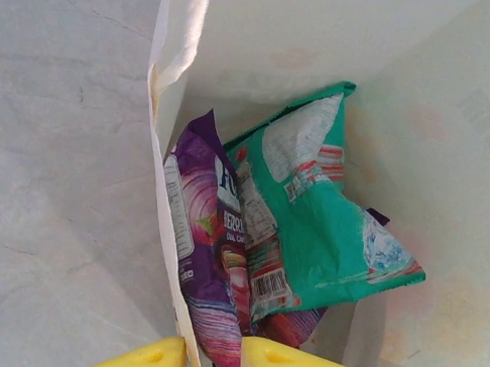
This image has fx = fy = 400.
**Question:** Explaining to a person looking back at the camera: is the purple packet located at (x=207, y=257) on their left or right relative to the teal-and-white packet located at (x=318, y=217)?
**Answer:** right

**Question:** If things can only be pushed rightward in the camera's view, which of the teal-and-white packet located at (x=318, y=217) or the purple packet located at (x=207, y=257) should be pushed to widen the gap between them?
**Answer:** the teal-and-white packet

